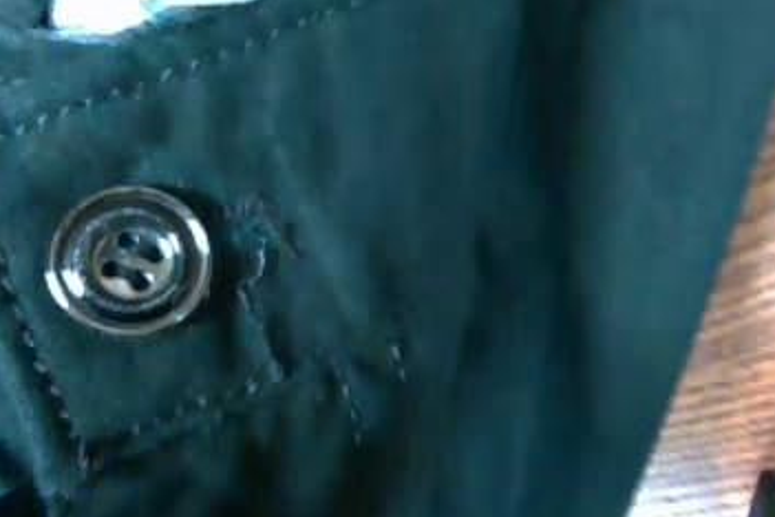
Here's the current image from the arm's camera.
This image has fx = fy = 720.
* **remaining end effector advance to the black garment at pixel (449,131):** 2 centimeters.
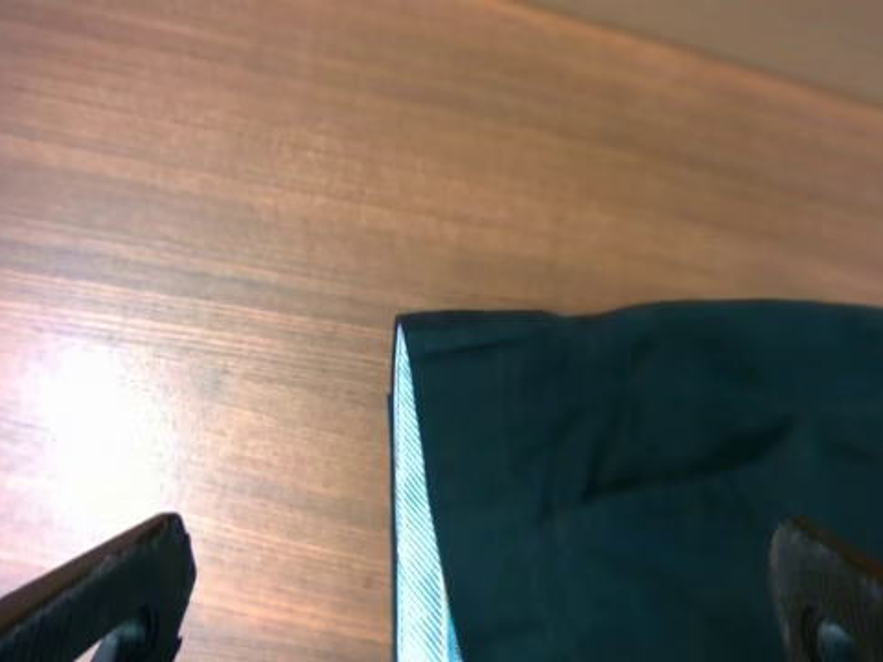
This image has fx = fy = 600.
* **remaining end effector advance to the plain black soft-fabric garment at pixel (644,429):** 17 centimeters.
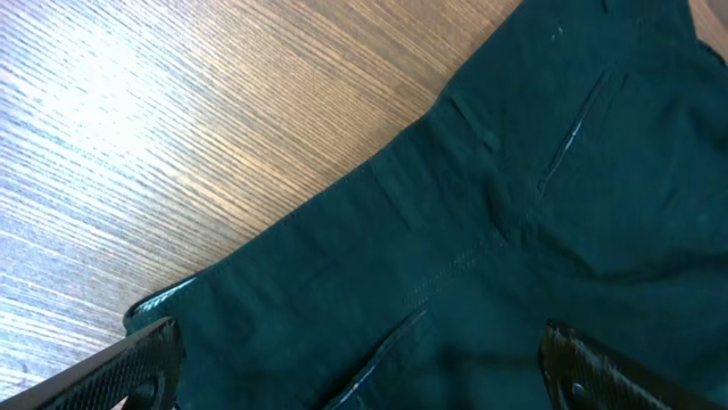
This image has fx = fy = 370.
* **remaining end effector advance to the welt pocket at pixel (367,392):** 8 centimeters.
